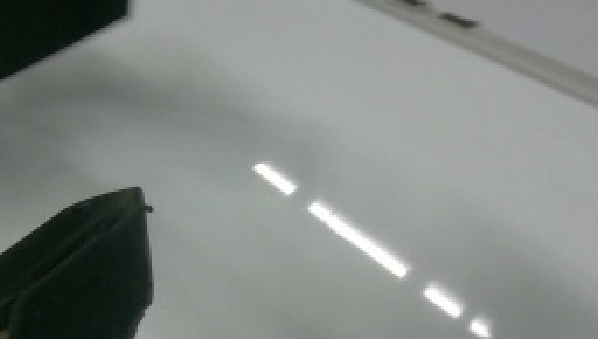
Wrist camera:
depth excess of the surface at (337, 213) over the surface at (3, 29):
5cm
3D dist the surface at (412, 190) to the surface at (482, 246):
4cm
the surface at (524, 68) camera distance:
25cm
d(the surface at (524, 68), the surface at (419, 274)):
13cm
